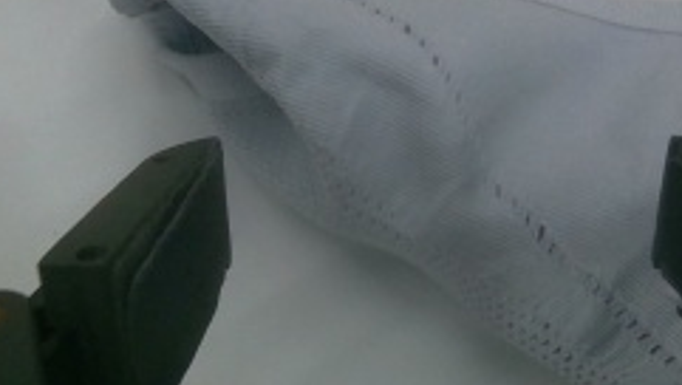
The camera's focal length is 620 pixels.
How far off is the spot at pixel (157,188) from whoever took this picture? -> 3 inches
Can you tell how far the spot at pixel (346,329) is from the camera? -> 7 inches
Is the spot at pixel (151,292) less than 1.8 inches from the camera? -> No
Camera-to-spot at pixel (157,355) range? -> 3 inches
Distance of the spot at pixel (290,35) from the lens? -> 5 inches
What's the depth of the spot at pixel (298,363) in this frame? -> 7 inches
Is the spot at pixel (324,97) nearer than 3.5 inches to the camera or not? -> No
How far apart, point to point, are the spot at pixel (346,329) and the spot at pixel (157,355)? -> 4 inches
